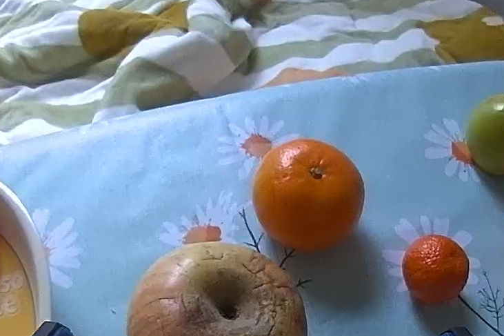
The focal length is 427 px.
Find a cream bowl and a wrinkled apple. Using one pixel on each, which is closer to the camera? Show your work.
Cream bowl: pixel (24, 226), depth ≈ 18.7 cm
Wrinkled apple: pixel (216, 330), depth ≈ 14.1 cm
Compare the depths: 14.1 < 18.7
Answer: wrinkled apple
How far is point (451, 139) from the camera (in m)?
0.283
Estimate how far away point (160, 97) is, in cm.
46.0
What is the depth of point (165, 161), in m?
0.261
